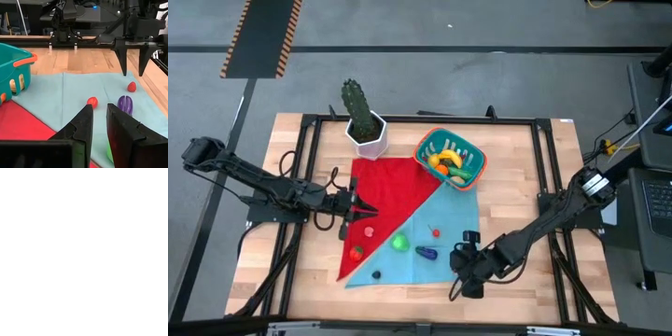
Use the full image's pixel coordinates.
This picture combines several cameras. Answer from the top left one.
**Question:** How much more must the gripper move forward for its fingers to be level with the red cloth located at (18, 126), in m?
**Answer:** 0.147 m

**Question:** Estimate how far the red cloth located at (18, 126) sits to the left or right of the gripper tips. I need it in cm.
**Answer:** left: 13.8 cm

